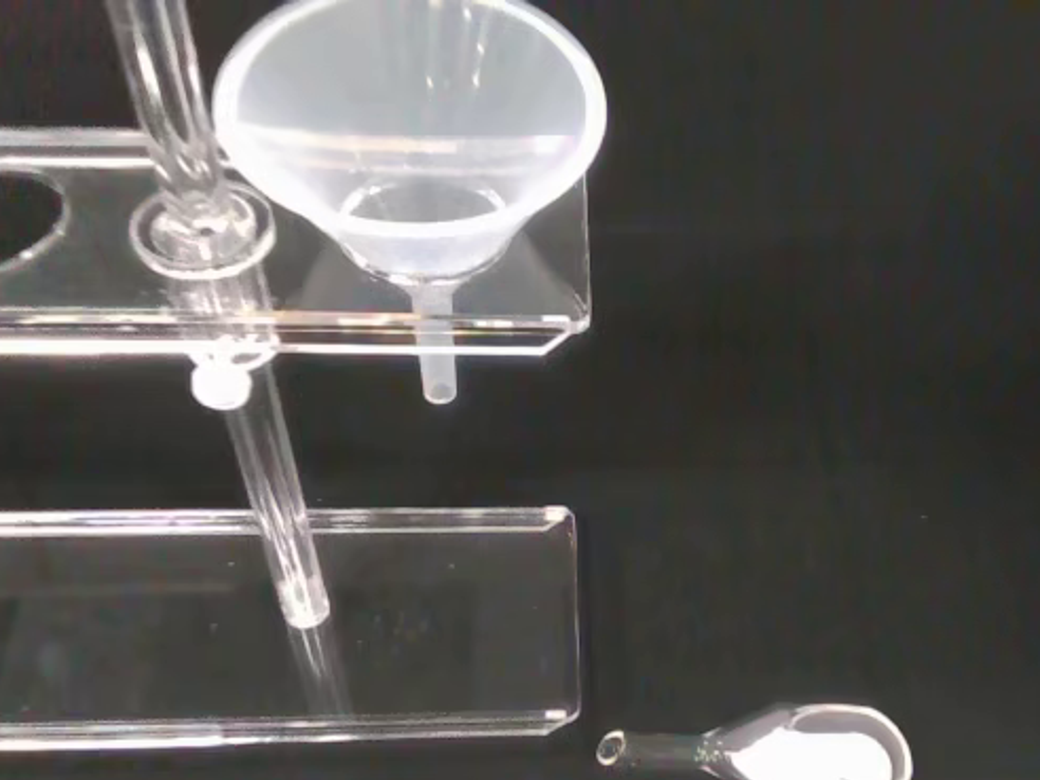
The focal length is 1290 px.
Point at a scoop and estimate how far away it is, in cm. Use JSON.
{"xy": [800, 755], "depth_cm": 44.9}
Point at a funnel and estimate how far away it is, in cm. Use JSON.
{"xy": [409, 125], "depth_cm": 33.4}
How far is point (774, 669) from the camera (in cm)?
47.7
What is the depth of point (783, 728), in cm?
45.3
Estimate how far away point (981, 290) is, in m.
0.62
